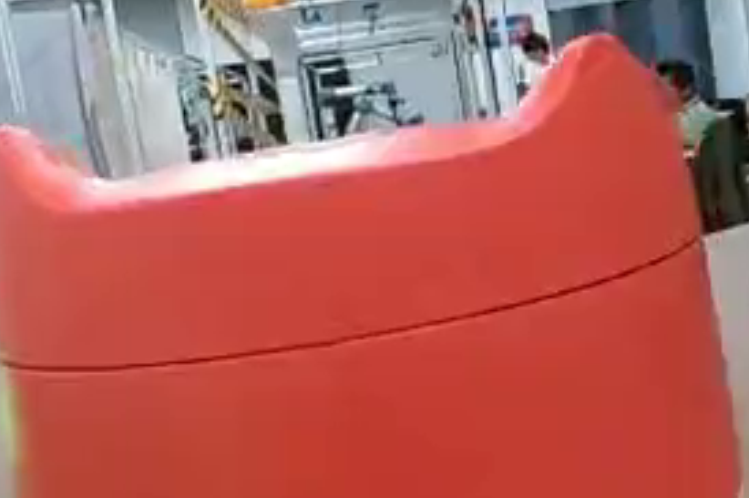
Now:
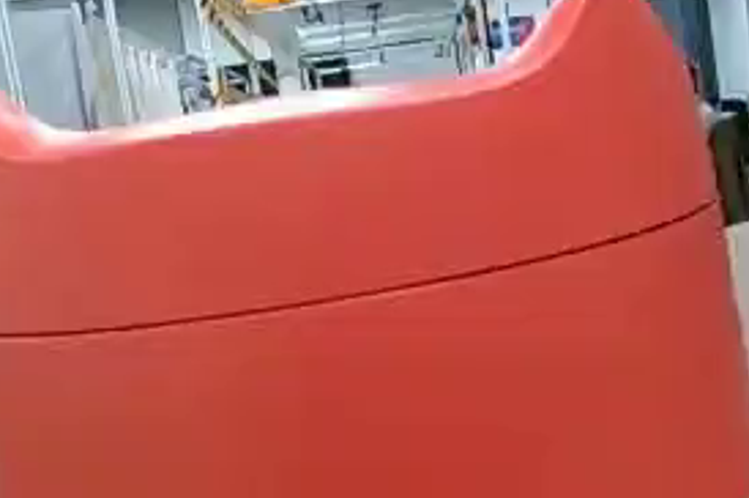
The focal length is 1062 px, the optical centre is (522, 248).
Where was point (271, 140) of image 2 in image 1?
[294, 196]
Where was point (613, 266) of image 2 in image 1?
[603, 303]
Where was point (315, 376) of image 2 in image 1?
[334, 406]
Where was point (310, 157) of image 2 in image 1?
[329, 210]
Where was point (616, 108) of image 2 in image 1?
[606, 158]
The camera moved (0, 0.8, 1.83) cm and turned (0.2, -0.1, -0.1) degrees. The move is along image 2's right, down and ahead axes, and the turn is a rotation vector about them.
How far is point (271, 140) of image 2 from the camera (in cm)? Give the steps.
Same point in image 1: (294, 196)
Lens distortion: small
With the camera's turn undone = (294, 196) rotated by (-0.2, 0.1, 0.1) degrees = (296, 199)
Parallax in y = 199 - 140 = 59 px
Pixels from centre = 199 - 248 = -49 px
Depth = (focal length × move down - pixels from centre × move ahead) / parallax = (1062 × 0.8 - (-49) × 1.83) / 59 = (849.6 - (-89.67)) / 59 = 939.27 / 59 = 15.9 cm
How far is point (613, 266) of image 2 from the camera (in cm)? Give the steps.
Same point in image 1: (603, 303)
Lens distortion: small
With the camera's turn undone = (603, 303) rotated by (-0.2, 0.1, 0.1) degrees = (605, 307)
Parallax in y = 307 - 266 = 41 px
Pixels from centre = 307 - 248 = 59 px
Depth = (focal length × move down - pixels from centre × move ahead) / parallax = (1062 × 0.8 - 59 × 1.83) / 41 = (849.6 - 107.97) / 41 = 741.63 / 41 = 18.1 cm
